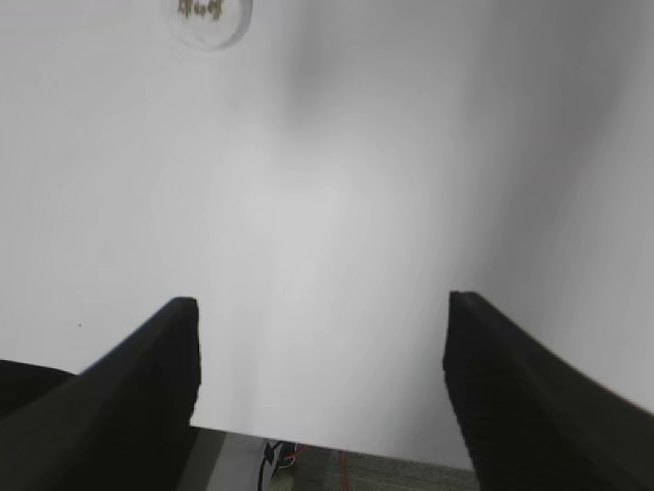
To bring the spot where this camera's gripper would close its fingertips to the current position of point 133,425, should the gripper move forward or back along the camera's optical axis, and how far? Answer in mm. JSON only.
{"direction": "back", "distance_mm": 39}

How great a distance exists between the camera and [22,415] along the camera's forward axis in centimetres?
7.3

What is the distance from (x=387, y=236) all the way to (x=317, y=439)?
12.8 centimetres

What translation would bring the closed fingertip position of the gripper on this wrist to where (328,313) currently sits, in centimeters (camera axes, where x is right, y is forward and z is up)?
(0.1, 11.4, -1.5)

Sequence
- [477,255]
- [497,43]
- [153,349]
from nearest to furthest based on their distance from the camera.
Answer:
[153,349] → [497,43] → [477,255]

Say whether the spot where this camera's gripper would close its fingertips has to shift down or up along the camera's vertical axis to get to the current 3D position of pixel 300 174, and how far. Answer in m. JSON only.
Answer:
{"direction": "up", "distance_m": 0.047}

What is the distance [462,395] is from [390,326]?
0.409ft

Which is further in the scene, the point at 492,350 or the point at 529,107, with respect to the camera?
the point at 529,107

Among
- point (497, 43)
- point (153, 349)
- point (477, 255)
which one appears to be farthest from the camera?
point (477, 255)

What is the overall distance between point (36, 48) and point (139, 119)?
0.153 ft

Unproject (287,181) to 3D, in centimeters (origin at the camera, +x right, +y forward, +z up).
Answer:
(-1.7, 20.8, 1.9)

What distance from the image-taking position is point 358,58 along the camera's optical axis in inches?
7.19

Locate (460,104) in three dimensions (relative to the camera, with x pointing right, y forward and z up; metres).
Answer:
(0.048, 0.184, 0.045)

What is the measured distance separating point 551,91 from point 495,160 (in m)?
0.030

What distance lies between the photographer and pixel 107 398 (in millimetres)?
77

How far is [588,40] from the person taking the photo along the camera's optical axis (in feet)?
0.554

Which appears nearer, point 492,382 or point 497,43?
point 492,382

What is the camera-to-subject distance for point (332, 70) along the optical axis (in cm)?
18.6

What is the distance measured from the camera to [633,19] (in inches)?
6.45

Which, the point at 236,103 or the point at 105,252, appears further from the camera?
the point at 105,252

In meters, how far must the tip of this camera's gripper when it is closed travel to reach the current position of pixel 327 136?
0.098

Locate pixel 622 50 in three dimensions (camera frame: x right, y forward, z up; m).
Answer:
(0.098, 0.168, 0.059)

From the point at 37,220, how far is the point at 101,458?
0.199m

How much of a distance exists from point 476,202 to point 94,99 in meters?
0.160

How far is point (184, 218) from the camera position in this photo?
22.4 centimetres

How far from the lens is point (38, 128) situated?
215mm

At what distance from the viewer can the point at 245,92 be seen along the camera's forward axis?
19.4 cm
